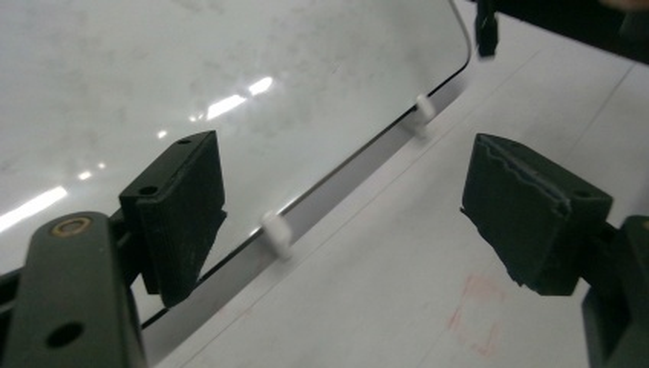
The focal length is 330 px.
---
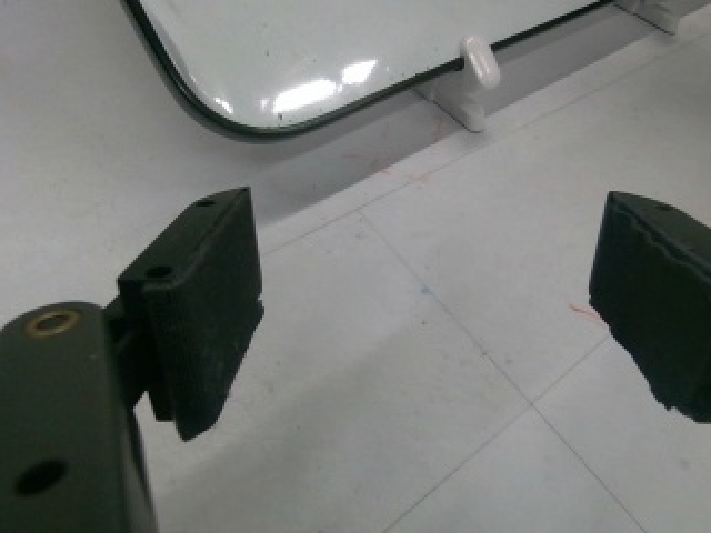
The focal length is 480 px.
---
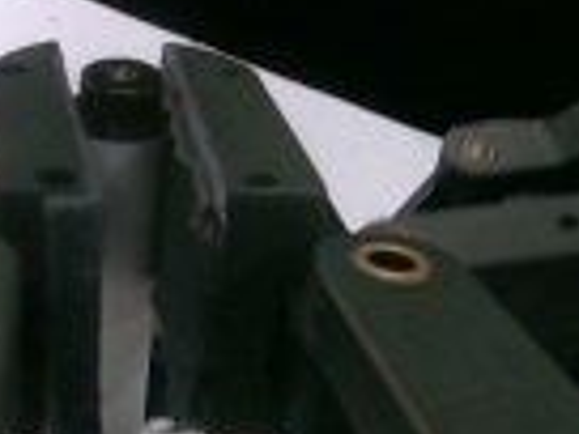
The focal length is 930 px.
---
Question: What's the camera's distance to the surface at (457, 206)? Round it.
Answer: 6 inches

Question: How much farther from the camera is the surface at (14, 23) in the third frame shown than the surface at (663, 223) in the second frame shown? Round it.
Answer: 14 inches

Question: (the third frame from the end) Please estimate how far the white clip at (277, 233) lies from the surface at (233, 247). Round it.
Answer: 1 inch

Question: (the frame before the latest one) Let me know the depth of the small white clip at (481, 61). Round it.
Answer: 7 inches

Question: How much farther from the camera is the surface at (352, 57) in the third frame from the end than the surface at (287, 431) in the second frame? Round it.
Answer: 5 inches

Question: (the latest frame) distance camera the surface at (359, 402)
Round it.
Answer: 3 inches

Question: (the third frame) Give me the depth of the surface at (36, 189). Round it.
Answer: 3 inches

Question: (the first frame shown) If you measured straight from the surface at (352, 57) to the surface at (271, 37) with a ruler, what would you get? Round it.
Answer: 3 inches

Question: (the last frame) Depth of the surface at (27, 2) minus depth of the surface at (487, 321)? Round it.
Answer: 15 inches

